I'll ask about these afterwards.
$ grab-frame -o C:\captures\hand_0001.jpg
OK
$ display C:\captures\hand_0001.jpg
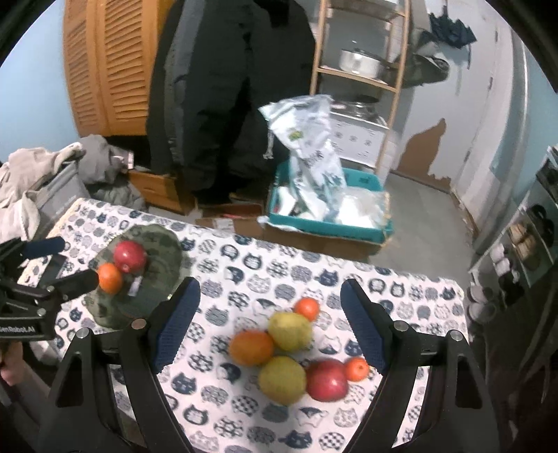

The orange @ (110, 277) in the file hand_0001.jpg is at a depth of 33.0 centimetres.
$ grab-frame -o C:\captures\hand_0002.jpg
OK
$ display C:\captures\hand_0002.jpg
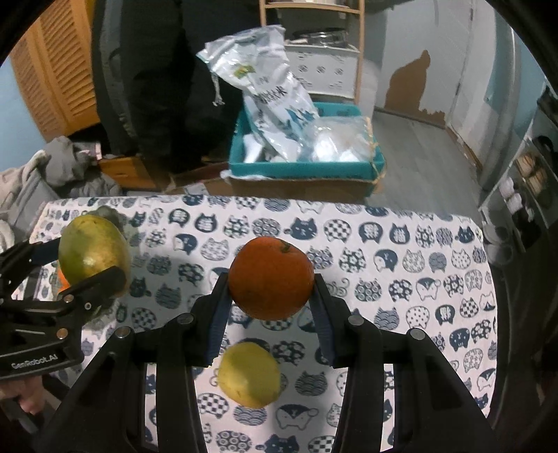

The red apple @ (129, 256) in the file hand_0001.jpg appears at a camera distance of 35.4 centimetres.
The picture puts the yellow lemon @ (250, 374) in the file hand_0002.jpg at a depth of 17.5 centimetres.
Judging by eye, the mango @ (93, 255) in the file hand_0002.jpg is 10.8 centimetres from the camera.
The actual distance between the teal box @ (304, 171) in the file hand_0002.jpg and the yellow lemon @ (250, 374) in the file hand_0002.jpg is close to 38.9 centimetres.
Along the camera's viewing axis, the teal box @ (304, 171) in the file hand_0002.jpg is 44.7 centimetres out.
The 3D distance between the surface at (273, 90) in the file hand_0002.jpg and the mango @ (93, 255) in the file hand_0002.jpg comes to 50.8 centimetres.
